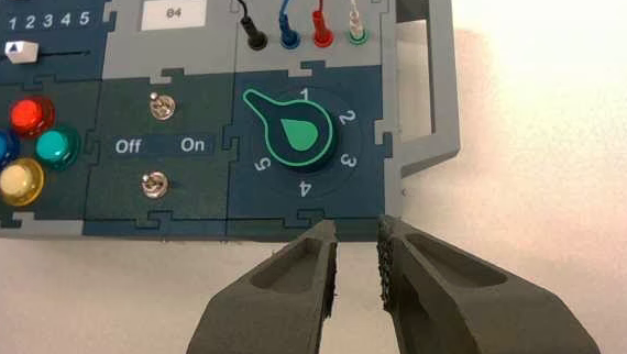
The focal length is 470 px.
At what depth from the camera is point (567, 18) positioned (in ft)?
1.23

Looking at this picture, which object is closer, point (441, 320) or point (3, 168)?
point (441, 320)

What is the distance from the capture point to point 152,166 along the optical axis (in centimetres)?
31.7

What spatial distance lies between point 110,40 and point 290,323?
0.33 meters

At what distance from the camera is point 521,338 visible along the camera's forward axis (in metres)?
0.07

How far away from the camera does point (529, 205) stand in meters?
0.35

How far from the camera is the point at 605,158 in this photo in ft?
1.15

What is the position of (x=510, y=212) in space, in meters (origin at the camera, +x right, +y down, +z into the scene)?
(0.152, 0.027, 0.356)

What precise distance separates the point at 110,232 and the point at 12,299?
6.54 inches

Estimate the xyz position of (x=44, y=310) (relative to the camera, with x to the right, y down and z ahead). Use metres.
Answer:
(-0.222, 0.110, 0.400)

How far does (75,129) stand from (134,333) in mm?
169

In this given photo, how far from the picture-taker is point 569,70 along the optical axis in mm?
367

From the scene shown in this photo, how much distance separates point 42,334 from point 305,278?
1.276 feet

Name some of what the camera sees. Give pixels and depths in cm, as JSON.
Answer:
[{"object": "box", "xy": [167, 48], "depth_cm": 33.3}]

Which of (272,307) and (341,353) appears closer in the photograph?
(272,307)

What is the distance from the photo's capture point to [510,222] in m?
0.35

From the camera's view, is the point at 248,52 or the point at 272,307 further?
the point at 248,52

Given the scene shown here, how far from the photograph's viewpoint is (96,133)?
0.33m
